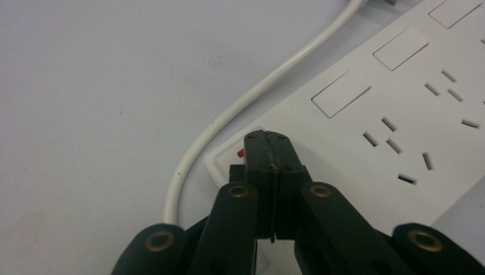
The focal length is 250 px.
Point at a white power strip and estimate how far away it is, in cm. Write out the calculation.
Position in the image: (381, 123)
Endpoints: (332, 67), (438, 216)
Apparent size = √((438 - 332)² + (216 - 67)²) = 183 px
Physical size ≈ 8.3 cm
Distance = focal length × physical size / apparent size = 250 × 8.3 / 183 = 11.3 cm
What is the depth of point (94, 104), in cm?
15.7
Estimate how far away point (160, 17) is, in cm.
17.8
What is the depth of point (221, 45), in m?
0.168
